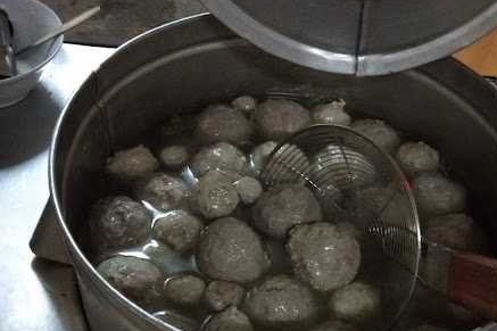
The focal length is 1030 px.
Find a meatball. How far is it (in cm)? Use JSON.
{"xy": [282, 305], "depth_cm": 82.8}
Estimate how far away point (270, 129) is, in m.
0.967
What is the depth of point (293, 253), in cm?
86.3
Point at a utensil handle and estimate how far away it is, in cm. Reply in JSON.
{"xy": [61, 29], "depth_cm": 97.7}
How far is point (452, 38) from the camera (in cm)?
78.4
